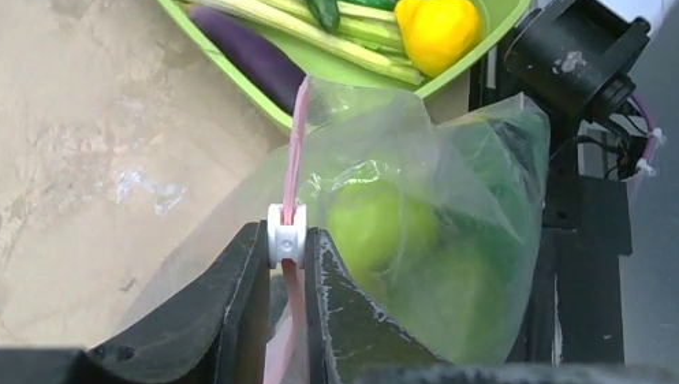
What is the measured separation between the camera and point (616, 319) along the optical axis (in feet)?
1.534

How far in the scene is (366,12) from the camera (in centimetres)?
54.5

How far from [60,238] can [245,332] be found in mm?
445

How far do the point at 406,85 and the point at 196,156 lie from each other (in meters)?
0.200

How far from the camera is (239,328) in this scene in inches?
3.35

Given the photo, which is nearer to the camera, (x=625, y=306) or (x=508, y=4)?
(x=625, y=306)

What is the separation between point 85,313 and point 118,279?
0.034 meters

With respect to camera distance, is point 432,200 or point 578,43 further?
point 578,43

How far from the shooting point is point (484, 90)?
544 millimetres

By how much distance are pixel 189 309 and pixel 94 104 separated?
486 mm

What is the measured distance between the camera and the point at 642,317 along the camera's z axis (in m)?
0.470

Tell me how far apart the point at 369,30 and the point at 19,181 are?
1.091 feet

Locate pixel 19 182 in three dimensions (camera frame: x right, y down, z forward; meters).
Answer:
(-0.272, -0.008, 0.490)

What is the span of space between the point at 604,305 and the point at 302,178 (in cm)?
39.3

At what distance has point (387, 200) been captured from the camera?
17.5 cm

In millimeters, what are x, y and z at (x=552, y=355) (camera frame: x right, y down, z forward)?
(158, 121, 455)

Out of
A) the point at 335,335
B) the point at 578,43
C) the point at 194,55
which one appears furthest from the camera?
the point at 194,55

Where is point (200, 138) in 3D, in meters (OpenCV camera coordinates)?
(-0.124, -0.047, 0.515)

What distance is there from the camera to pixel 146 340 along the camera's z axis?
0.256ft

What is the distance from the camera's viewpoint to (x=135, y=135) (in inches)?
20.22

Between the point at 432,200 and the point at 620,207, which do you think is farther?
the point at 620,207

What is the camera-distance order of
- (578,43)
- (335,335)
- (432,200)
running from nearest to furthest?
(335,335)
(432,200)
(578,43)

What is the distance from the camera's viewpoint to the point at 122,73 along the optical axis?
1.766 feet
